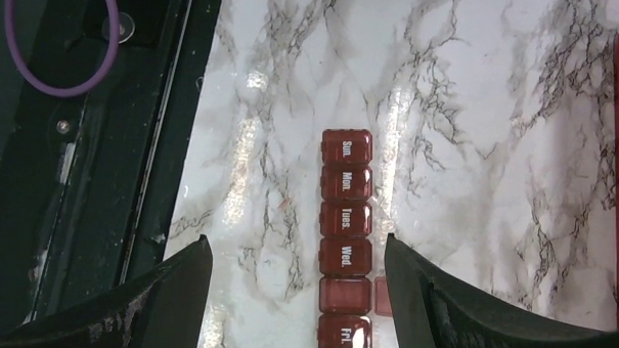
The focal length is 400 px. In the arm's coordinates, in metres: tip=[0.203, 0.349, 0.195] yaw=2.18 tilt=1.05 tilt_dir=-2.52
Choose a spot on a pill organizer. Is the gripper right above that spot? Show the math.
Pill organizer: at (345, 258)
Spot straight below the gripper: (309, 261)
Offset right in the image ≈ 0.028 m
Offset up in the image ≈ 0.001 m
Image right, in the arm's axes = (cos(yaw), sin(yaw)) = (cos(2.18), sin(2.18)) = (-0.572, 0.820)
Image up, in the arm's axes = (-sin(yaw), cos(yaw)) = (-0.820, -0.572)
Move = offset right × image right + offset up × image up = 0.028 × (-0.572, 0.820) + 0.001 × (-0.820, -0.572) = (-0.017, 0.022) m
Target = tip + move = (0.203, 0.349) + (-0.017, 0.022) = (0.186, 0.371) m
Distance to move = √((-0.017)² + 0.022²) = 0.028 m
Lined up (within 0.02 m)? 0.028 ≥ 0.02, so no
